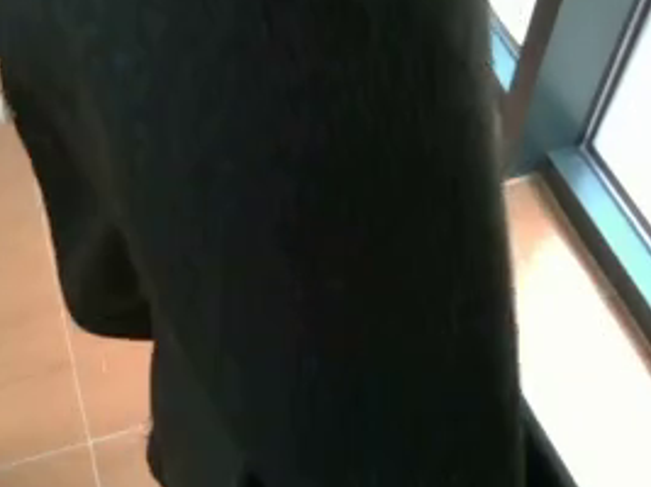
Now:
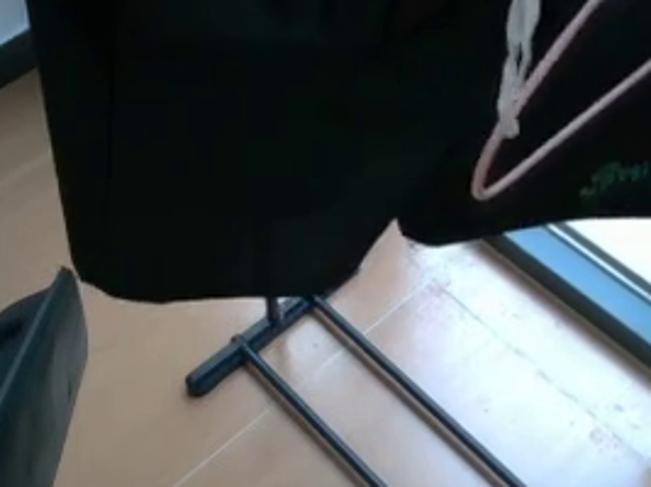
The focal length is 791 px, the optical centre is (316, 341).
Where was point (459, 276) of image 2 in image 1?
[577, 312]
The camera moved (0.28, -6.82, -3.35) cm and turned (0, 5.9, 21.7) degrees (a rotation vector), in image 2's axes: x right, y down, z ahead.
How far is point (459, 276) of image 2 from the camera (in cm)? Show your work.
Match in image 1: (577, 312)
Lens distortion: small
Corrected for the turn = (577, 312) rotated by (0, -5.9, -21.7) degrees = (463, 236)
Shift in y = 236 - 276 = -40 px
Pixels from centre = 236 - 341 = -105 px
Depth = (focal length × move down - pixels from centre × move ahead) / shift = (791 × (-6.82) - (-105) × (-3.35)) / (-40) = (-5394.62 - 351.75) / (-40) = -5746.37 / (-40) = 143.7 cm
